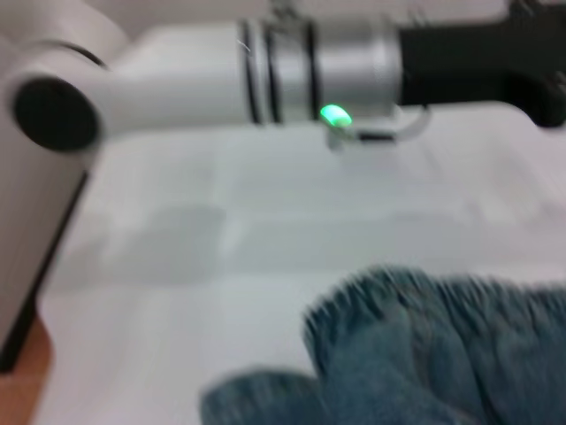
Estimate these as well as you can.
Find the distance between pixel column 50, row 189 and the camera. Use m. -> 1.425 m
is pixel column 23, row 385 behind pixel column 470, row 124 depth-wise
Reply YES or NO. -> YES
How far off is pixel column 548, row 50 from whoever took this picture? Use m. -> 0.269 m
